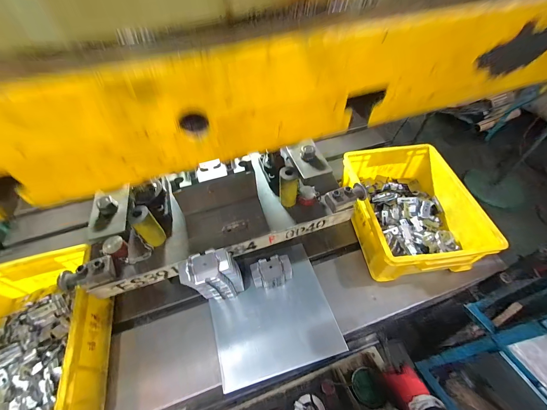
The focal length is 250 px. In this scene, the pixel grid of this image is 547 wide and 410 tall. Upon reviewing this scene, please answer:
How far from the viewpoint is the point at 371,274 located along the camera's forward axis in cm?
62.0

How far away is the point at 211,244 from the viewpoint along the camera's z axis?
1.800ft

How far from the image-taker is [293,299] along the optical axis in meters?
0.60

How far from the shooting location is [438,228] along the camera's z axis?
26.21 inches

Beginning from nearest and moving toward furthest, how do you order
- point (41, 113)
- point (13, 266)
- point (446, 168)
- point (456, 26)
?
point (41, 113) < point (456, 26) < point (13, 266) < point (446, 168)

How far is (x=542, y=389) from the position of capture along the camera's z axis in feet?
2.30

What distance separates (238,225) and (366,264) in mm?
341

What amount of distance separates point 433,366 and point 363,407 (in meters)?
0.89

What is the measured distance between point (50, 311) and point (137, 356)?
0.23 metres

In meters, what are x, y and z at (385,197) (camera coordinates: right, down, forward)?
(0.316, -0.021, 0.703)

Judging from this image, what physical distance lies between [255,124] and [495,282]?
79.7 centimetres

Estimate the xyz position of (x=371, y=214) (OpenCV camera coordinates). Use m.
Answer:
(0.229, 0.022, 0.586)

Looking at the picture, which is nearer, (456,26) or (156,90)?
(156,90)

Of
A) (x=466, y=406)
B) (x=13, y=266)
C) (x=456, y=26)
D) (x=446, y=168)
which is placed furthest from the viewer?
(x=466, y=406)

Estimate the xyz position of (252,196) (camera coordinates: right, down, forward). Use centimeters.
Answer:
(-5.3, -2.1, 62.5)

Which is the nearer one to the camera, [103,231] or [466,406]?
[103,231]

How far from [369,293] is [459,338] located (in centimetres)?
116.3

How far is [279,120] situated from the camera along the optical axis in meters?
0.21

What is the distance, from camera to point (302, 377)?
0.63 m

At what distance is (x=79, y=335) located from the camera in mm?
454

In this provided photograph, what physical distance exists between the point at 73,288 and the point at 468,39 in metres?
0.69

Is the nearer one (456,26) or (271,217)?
(456,26)

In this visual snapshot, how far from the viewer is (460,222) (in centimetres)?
63.6
